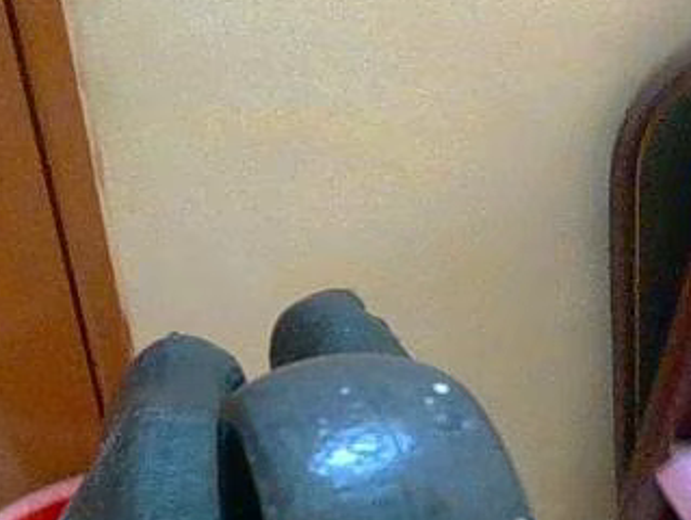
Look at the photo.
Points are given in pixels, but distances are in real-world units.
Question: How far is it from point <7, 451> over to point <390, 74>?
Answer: approx 48.8 centimeters

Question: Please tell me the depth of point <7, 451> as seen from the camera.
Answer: Maybe 80.5 centimeters.

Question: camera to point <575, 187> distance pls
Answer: 76.3 centimeters from the camera.

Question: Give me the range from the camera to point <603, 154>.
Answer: Depth: 75.1 centimeters.

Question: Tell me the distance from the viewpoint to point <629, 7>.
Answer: Looks like 69.2 centimeters.

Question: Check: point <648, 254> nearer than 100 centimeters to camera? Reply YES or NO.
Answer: YES.

